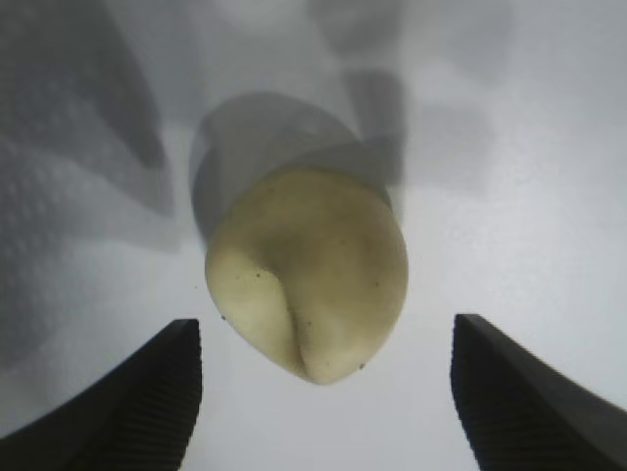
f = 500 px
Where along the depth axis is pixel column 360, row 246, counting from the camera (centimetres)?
Close to 12.2 centimetres.
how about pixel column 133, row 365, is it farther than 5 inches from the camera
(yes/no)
No
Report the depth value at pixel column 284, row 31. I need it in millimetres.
The camera is 135 millimetres from pixel column 284, row 31.
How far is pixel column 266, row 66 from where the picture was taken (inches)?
I'd estimate 5.5 inches.
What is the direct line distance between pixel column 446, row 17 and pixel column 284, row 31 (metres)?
I'd say 0.042 metres.
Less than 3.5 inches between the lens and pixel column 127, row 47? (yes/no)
No
